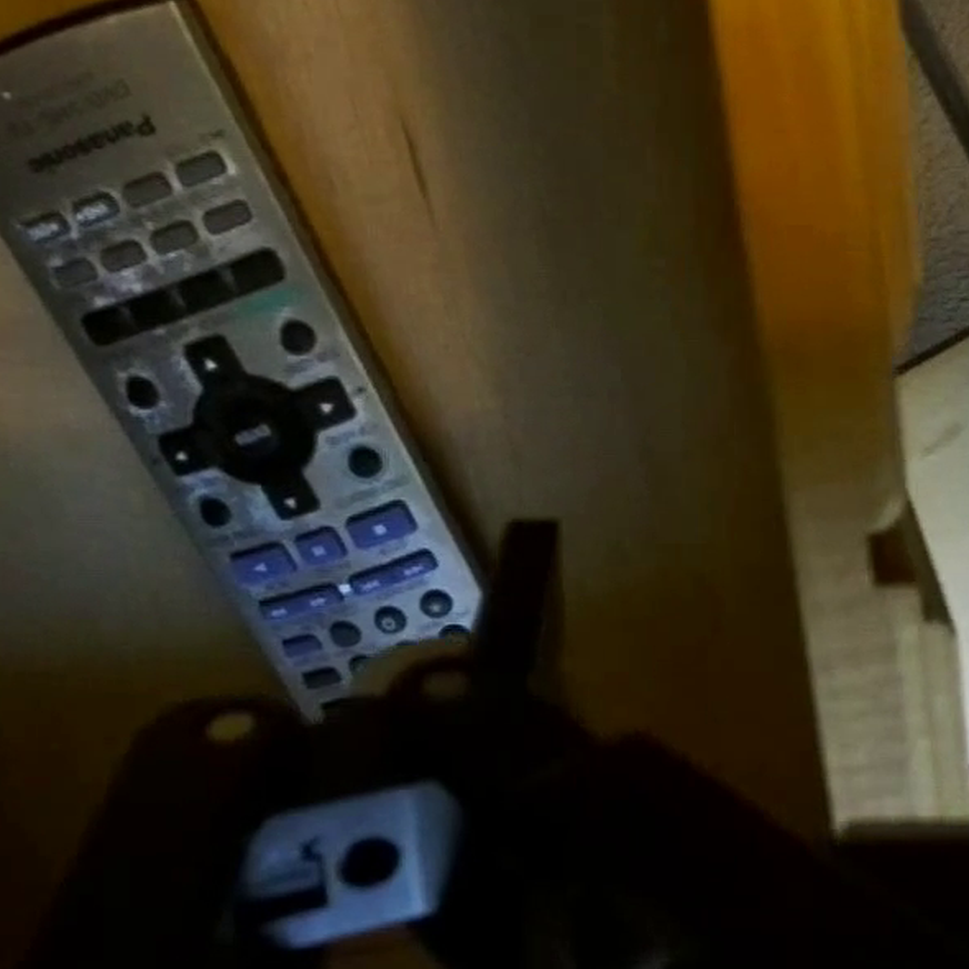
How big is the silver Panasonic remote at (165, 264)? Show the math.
Actual span ~ 12.9 cm
Edges: (43, 27), (367, 654)
Apparent span = sqrt((367 - 43)**2 + (654 - 27)**2) = 706 px
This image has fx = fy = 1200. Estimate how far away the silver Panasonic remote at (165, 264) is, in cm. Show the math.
Depth = focal length * actual span / apparent span = 1200 * 12.9 / 706 = 21.9 cm
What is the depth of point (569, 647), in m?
0.267
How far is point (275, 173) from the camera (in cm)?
22.5
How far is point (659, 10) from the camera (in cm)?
21.7
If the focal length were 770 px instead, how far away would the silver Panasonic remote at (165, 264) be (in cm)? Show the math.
Depth = focal length * actual span / apparent span = 770 * 12.9 / 706 = 14.1 cm
